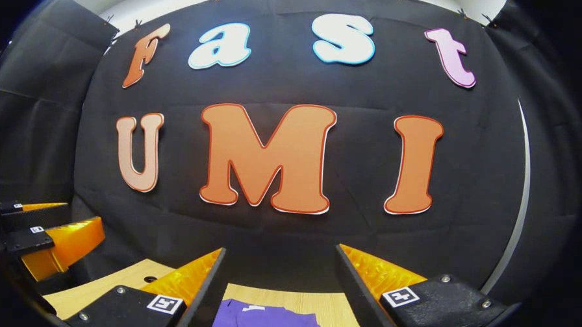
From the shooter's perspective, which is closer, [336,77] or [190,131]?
[336,77]

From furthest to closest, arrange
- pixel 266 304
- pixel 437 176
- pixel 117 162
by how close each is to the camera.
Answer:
pixel 117 162 → pixel 266 304 → pixel 437 176

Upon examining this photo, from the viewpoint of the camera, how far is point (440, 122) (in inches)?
17.70

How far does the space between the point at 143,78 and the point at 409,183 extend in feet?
3.022

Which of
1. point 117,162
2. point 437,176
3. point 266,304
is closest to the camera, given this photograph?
point 437,176

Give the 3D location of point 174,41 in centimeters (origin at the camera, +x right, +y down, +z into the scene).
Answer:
(-39.9, -49.6, 53.2)

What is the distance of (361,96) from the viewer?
1.535 ft

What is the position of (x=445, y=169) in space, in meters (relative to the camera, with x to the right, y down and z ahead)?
(0.433, 0.017, 0.465)

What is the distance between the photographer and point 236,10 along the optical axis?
507 mm

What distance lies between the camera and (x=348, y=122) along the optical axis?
47.5 centimetres

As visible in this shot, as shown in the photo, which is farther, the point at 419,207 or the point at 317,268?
the point at 317,268

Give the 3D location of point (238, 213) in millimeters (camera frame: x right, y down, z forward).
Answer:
(-141, 153, 537)

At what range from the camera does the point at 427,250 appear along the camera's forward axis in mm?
510

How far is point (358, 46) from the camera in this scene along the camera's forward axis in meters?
0.463

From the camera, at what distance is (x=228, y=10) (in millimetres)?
509

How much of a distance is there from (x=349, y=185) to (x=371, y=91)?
0.891 ft

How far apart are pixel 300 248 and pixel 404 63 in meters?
0.650

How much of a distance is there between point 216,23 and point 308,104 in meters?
0.468

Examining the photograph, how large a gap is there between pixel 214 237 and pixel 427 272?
751mm

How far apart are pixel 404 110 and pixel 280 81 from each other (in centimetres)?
32.4

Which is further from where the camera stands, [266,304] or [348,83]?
[266,304]

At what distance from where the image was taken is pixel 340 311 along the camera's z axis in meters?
0.485

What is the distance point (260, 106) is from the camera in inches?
19.56
